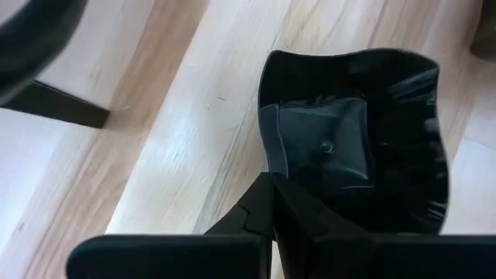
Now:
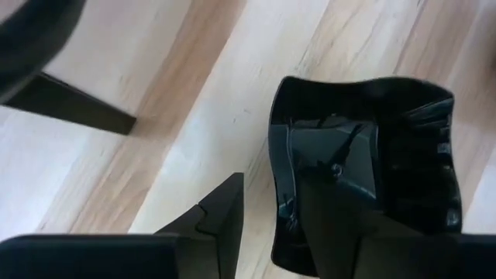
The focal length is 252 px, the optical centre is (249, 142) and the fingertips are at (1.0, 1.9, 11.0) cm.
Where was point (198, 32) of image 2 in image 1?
[168, 21]
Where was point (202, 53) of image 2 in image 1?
[173, 42]
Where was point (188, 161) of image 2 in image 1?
[165, 151]
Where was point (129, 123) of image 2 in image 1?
[103, 117]
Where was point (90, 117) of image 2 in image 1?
[64, 112]
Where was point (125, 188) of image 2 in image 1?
[103, 182]
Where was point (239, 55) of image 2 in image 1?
[210, 41]
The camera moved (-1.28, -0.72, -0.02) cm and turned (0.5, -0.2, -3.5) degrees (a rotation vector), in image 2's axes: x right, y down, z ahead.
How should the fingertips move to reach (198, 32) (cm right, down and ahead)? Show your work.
In image 1: (168, 21)
Lens distortion: small
With the camera's turn undone = (168, 21) rotated by (-0.5, 0.2, 3.5) degrees = (177, 19)
Disparity in x = 177 - 198 = -21 px
Pixels from centre = 177 - 249 = -72 px
Depth = (focal length × move right - pixels from centre × move ahead) / disparity = (252 × (-1.28) - (-72) × (-0.02)) / (-21) = (-322.56 - 1.44) / (-21) = -324 / (-21) = 15.4 cm
Right of the camera = (x - centre x) × depth / focal length = (198 - 249) × 15.4 / 252 = -3.1 cm
Down from the camera = (y - centre y) × depth / focal length = (32 - 142) × 15.4 / 252 = -6.7 cm
Offset = (right, down, depth) - fingertips = (-3.1, -6.7, 15.4) - (1.0, 1.9, 11.0) = (-4.1, -8.6, 4.4) cm
If I closed now, would that point be between the fingertips? no
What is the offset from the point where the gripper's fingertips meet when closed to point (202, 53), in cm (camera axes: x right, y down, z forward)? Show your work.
In image 1: (173, 42)
Lens distortion: small
With the camera's turn undone = (173, 42) rotated by (-0.5, 0.2, 3.5) degrees = (180, 40)
Disparity in x = 180 - 202 = -22 px
Pixels from centre = 180 - 249 = -69 px
Depth = (focal length × move right - pixels from centre × move ahead) / disparity = (252 × (-1.28) - (-69) × (-0.02)) / (-22) = (-322.56 - 1.38) / (-22) = -323.94 / (-22) = 14.7 cm
Right of the camera = (x - centre x) × depth / focal length = (202 - 249) × 14.7 / 252 = -2.7 cm
Down from the camera = (y - centre y) × depth / focal length = (53 - 142) × 14.7 / 252 = -5.2 cm
Offset = (right, down, depth) - fingertips = (-2.7, -5.2, 14.7) - (1.0, 1.9, 11.0) = (-3.7, -7.1, 3.7) cm
If I closed now, would that point be between the fingertips? no
